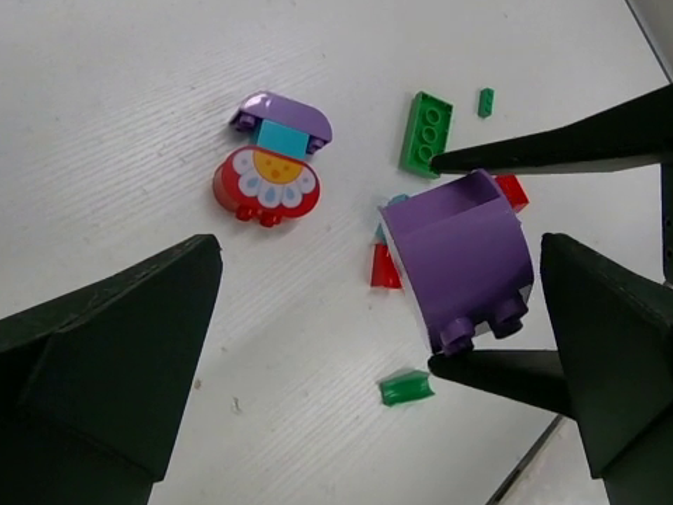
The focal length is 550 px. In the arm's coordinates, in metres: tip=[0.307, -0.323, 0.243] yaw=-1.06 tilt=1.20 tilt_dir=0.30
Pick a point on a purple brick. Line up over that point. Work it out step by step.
Purple brick: at (454, 234)
Spot straight below the gripper: (376, 245)
Error right in the picture ≈ 0.013 m
Error up in the picture ≈ 0.001 m
Picture right, in the arm's axes = (cos(yaw), sin(yaw)) = (cos(-1.06), sin(-1.06)) = (0.489, -0.872)
Picture up, in the arm's axes = (-sin(yaw), cos(yaw)) = (0.872, 0.489)
Move = error right × picture right + error up × picture up = 0.013 × (0.489, -0.872) + 0.001 × (0.872, 0.489) = (0.007, -0.011) m
Target = tip + move = (0.307, -0.323) + (0.007, -0.011) = (0.314, -0.334) m
Length of the move = √(0.007² + (-0.011)²) = 0.013 m
Lined up to begin with (within 0.02 m)? 0.013 < 0.02, so yes
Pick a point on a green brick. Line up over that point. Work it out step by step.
Green brick: at (429, 114)
Spot straight below the gripper: (376, 245)
Error right in the picture ≈ 0.152 m
Error up in the picture ≈ 0.144 m
Picture right, in the arm's axes = (cos(yaw), sin(yaw)) = (cos(-1.06), sin(-1.06)) = (0.489, -0.872)
Picture up, in the arm's axes = (-sin(yaw), cos(yaw)) = (0.872, 0.489)
Move = error right × picture right + error up × picture up = 0.152 × (0.489, -0.872) + 0.144 × (0.872, 0.489) = (0.200, -0.062) m
Target = tip + move = (0.307, -0.323) + (0.200, -0.062) = (0.507, -0.385) m
Length of the move = √(0.200² + (-0.062)²) = 0.209 m
Lined up to begin with (within 0.02 m)? 0.209 ≥ 0.02, so no
